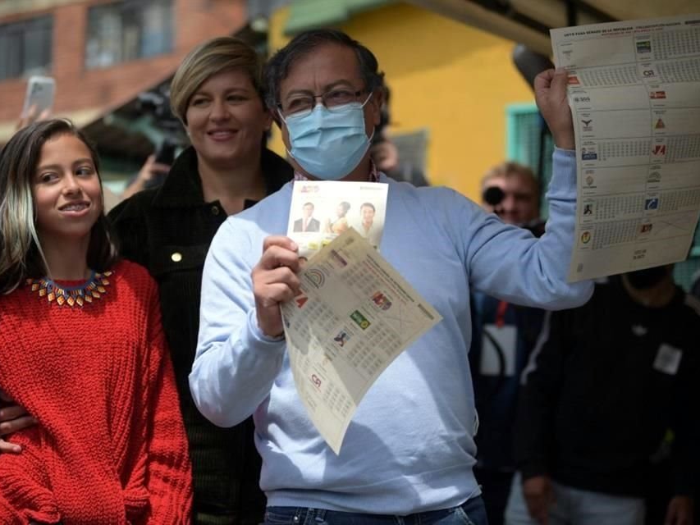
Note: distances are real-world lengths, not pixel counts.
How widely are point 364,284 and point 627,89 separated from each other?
25.6 inches

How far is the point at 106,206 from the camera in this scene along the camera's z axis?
3273 mm

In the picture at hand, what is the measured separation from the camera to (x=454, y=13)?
136 inches

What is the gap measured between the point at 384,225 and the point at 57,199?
0.91 metres

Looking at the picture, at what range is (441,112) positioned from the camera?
8.62 metres

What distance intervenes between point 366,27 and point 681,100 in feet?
24.6

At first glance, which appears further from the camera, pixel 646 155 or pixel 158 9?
pixel 158 9

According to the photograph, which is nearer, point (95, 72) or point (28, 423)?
point (28, 423)

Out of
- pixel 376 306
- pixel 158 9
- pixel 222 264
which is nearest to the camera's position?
pixel 376 306

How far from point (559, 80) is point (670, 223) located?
39 cm

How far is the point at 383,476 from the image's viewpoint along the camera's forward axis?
2.02 meters

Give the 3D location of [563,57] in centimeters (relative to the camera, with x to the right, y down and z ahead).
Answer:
(42, -40, 198)

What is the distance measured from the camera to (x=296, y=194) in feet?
6.29

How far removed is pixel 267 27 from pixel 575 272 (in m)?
8.66

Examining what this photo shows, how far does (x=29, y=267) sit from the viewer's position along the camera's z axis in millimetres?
2431

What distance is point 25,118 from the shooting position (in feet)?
12.0

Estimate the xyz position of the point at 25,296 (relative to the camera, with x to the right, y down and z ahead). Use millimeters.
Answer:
(-775, 81, 2390)

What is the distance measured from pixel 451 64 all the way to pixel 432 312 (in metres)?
6.93

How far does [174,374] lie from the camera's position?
2.56m

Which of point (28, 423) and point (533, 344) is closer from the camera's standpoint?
point (28, 423)

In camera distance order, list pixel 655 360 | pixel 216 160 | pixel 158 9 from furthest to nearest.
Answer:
pixel 158 9, pixel 655 360, pixel 216 160

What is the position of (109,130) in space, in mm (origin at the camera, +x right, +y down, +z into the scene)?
(-2390, -1309, 9962)

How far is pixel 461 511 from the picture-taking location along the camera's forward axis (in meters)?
2.08
